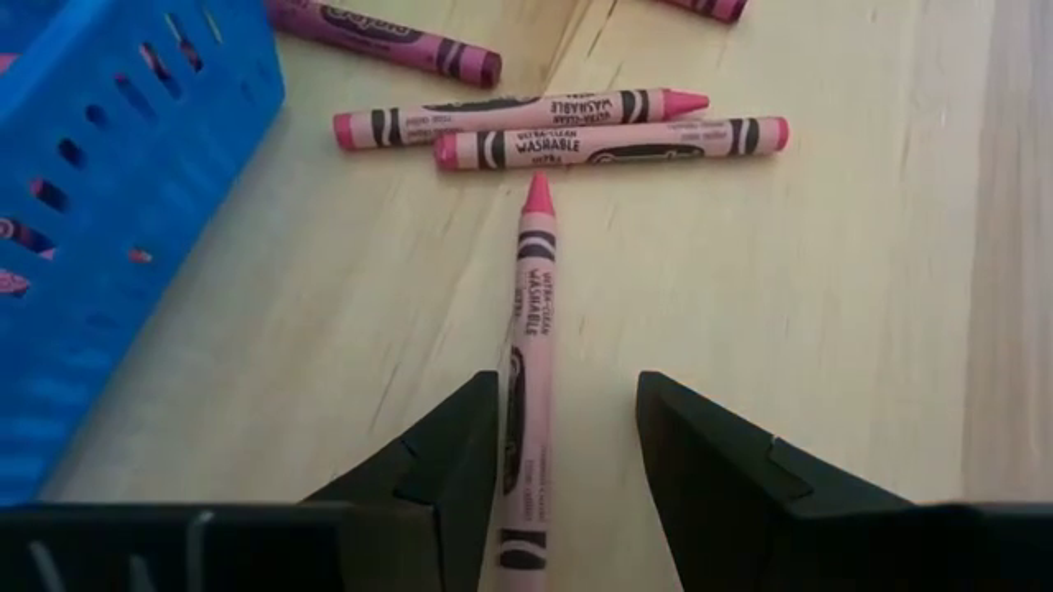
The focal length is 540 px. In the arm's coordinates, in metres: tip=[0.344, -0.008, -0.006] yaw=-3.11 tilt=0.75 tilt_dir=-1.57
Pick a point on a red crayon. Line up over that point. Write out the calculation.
Red crayon: at (688, 138)
Where the gripper would land: (571, 393)
Error right in the image ≈ 0.029 m
Error up in the image ≈ 0.059 m
Image right, in the arm's axes = (cos(yaw), sin(yaw)) = (cos(-3.11), sin(-3.11)) = (-1.000, -0.032)
Image up, in the arm's axes = (-sin(yaw), cos(yaw)) = (0.032, -1.000)
Move = error right × image right + error up × image up = 0.029 × (-1.000, -0.032) + 0.059 × (0.032, -1.000) = (-0.027, -0.060) m
Goal = tip + move = (0.344, -0.008) + (-0.027, -0.060) = (0.317, -0.068) m
Distance to move = √((-0.027)² + (-0.060)²) = 0.066 m
Lined up already (within 0.02 m)? 0.066 ≥ 0.02, so no
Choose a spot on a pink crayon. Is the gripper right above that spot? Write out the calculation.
Pink crayon: at (528, 454)
Where the gripper would land: (571, 393)
Error right in the image ≈ -0.009 m
Error up in the image ≈ -0.013 m
Image right, in the arm's axes = (cos(yaw), sin(yaw)) = (cos(-3.11), sin(-3.11)) = (-1.000, -0.032)
Image up, in the arm's axes = (-sin(yaw), cos(yaw)) = (0.032, -1.000)
Move = error right × image right + error up × image up = -0.009 × (-1.000, -0.032) + (-0.013) × (0.032, -1.000) = (0.009, 0.013) m
Goal = tip + move = (0.344, -0.008) + (0.009, 0.013) = (0.353, 0.005) m
Distance to move = √(0.009² + 0.013²) = 0.016 m
Lined up (within 0.02 m)? 0.016 < 0.02, so yes
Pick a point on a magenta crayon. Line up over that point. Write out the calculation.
Magenta crayon: at (379, 129)
Where the gripper would land: (571, 393)
Error right in the image ≈ -0.045 m
Error up in the image ≈ 0.061 m
Image right, in the arm's axes = (cos(yaw), sin(yaw)) = (cos(-3.11), sin(-3.11)) = (-1.000, -0.032)
Image up, in the arm's axes = (-sin(yaw), cos(yaw)) = (0.032, -1.000)
Move = error right × image right + error up × image up = -0.045 × (-1.000, -0.032) + 0.061 × (0.032, -1.000) = (0.047, -0.060) m
Goal = tip + move = (0.344, -0.008) + (0.047, -0.060) = (0.391, -0.068) m
Distance to move = √(0.047² + (-0.060)²) = 0.076 m
Lined up already (within 0.02 m)? 0.076 ≥ 0.02, so no
